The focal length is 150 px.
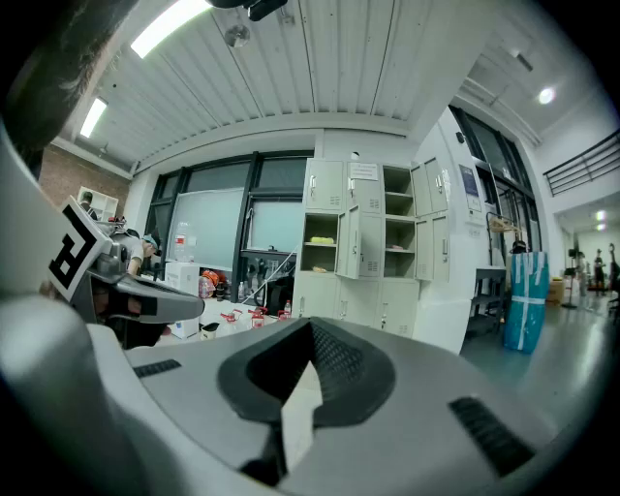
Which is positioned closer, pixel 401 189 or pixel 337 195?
pixel 337 195

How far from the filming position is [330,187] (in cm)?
104.6

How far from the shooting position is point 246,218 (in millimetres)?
1852

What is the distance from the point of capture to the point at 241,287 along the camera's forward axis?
181.1cm

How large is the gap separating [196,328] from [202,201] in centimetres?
193.1

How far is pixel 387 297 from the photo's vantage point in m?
0.913

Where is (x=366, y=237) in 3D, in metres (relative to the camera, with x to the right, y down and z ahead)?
(0.404, -0.052, 0.978)

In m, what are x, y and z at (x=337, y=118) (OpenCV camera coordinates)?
(0.366, -1.617, 1.496)

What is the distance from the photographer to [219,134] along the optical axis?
1691mm

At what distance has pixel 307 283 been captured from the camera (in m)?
0.988

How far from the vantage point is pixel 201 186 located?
2184mm

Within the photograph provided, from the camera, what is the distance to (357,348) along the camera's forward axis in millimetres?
61

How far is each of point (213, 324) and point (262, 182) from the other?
2.031m

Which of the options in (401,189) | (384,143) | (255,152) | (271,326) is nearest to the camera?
(271,326)

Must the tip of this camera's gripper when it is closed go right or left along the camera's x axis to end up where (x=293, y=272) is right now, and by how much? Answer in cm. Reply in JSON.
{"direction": "left", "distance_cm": 19.9}

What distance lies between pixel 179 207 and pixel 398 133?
12.206ft

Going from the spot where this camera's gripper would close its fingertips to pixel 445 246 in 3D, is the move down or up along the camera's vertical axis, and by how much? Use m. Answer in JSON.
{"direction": "up", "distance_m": 0.045}

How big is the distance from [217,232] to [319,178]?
68.62 inches

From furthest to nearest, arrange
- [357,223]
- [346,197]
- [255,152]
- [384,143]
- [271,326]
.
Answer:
[255,152], [384,143], [346,197], [357,223], [271,326]

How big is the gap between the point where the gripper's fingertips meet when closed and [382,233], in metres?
1.018

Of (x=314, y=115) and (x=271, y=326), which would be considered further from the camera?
(x=314, y=115)

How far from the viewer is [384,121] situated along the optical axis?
1.420 meters

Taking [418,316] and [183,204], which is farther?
[183,204]

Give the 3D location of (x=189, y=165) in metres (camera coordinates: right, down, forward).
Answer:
(-2.298, -1.542, 2.121)

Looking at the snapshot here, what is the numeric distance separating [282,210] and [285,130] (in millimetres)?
1115

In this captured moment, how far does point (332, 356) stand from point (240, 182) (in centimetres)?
250.1

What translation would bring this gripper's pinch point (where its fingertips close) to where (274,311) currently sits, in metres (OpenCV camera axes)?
(-0.337, 0.612, 1.261)
